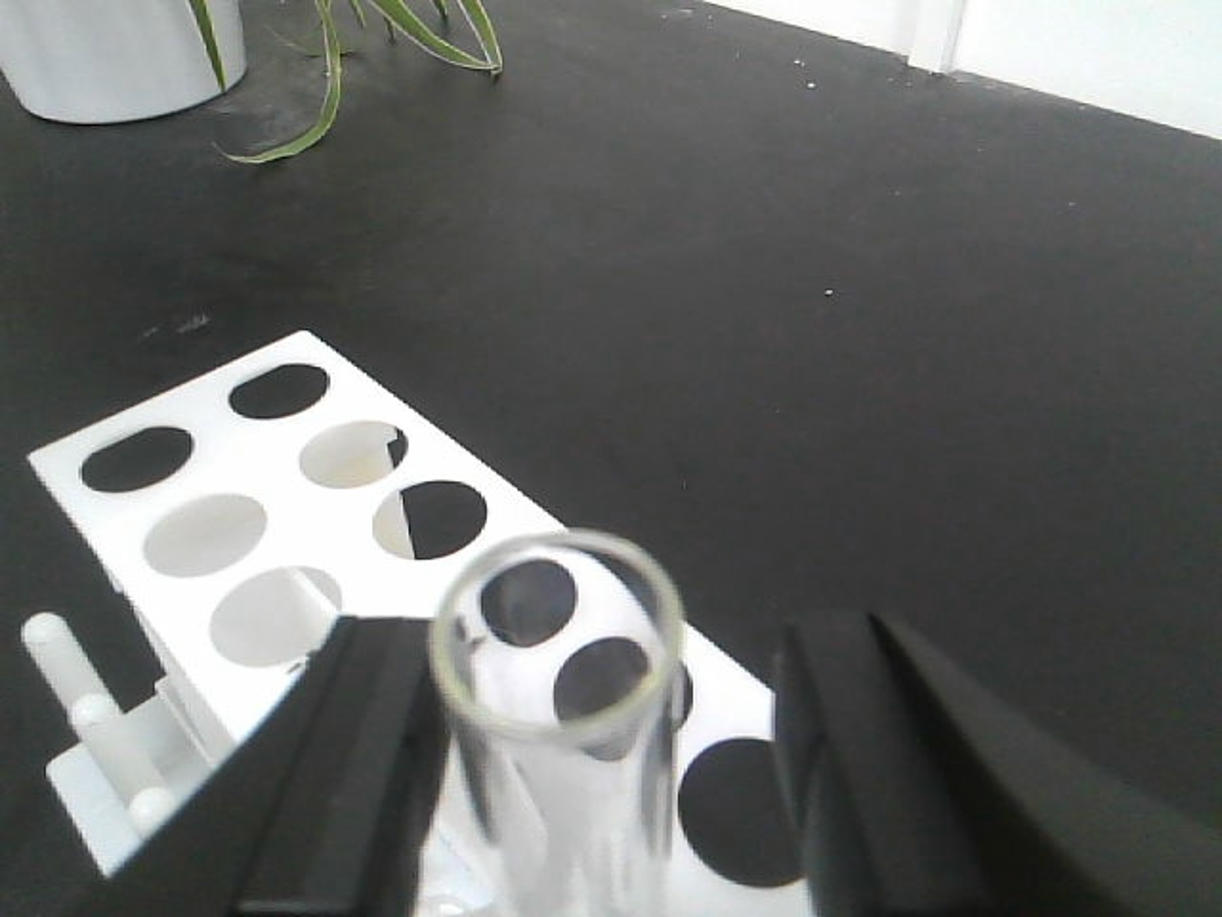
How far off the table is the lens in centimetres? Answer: 23.9 cm
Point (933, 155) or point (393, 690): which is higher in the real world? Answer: point (393, 690)
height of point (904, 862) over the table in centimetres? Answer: 16.3 cm
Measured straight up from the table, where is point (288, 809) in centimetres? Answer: 16.3 cm
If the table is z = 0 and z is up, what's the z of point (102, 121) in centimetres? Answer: 0.0 cm
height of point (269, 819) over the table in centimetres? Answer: 16.4 cm
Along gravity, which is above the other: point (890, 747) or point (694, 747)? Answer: point (890, 747)
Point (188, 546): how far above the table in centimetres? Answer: 9.3 cm
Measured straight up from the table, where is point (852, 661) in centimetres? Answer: 15.5 cm
